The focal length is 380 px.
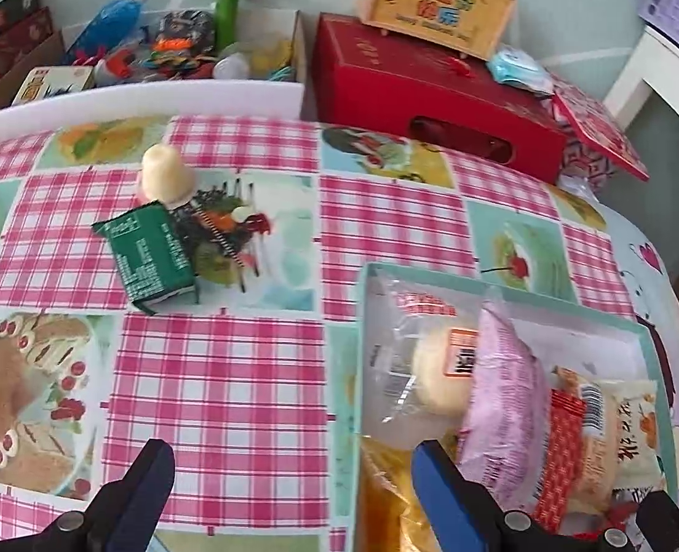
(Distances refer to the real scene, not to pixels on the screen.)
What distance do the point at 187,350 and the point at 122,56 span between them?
452 mm

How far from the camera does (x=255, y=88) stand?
12.70 inches

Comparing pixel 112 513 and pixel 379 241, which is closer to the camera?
pixel 112 513

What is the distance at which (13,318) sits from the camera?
7.13 inches

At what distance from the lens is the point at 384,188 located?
30.3cm

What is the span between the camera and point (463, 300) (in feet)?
0.813

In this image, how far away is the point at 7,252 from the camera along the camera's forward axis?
205mm

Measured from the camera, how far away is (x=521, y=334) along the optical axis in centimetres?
25.9

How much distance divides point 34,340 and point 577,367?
39.8 cm

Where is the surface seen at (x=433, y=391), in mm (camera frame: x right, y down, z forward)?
(49, 57, 183)

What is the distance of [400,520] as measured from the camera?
0.465ft

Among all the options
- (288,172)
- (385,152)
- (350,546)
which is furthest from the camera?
(385,152)

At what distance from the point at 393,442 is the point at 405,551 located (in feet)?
0.185

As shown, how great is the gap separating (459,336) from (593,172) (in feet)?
1.916

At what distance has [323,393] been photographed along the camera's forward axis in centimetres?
20.9

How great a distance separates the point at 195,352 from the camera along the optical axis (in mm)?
204

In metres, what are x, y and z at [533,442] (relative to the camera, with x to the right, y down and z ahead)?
(0.089, 0.068, 0.140)

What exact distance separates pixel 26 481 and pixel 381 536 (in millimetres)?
196

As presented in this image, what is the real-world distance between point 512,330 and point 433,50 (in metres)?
0.482

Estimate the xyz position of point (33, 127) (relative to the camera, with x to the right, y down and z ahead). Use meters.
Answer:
(-0.308, -0.179, 0.280)

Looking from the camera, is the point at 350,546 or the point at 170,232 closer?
the point at 350,546

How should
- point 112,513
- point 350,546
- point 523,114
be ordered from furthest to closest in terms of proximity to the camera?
1. point 523,114
2. point 350,546
3. point 112,513

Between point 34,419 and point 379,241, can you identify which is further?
point 379,241
